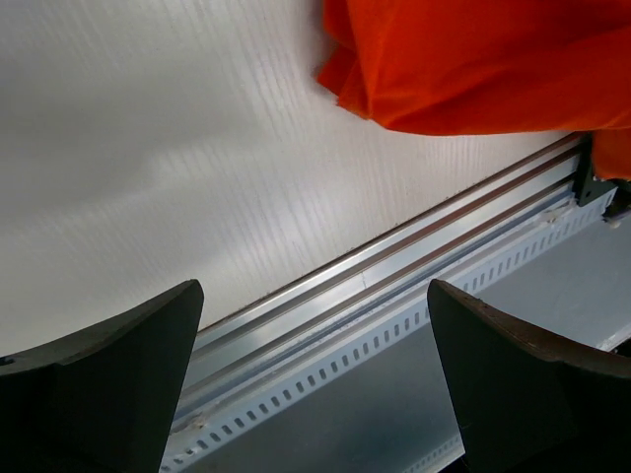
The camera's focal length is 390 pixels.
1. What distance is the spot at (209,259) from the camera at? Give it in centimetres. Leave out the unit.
21.7
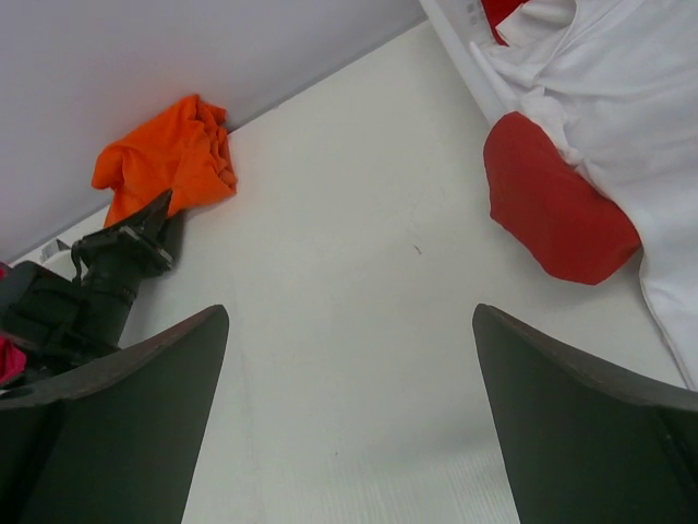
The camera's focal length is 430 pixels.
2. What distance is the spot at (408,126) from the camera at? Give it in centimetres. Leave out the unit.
47.4
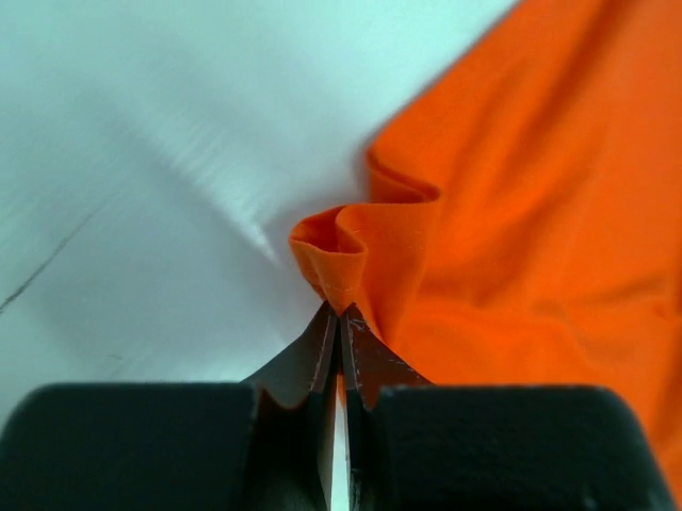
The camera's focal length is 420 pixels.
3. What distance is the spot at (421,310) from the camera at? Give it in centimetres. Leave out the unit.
18.7
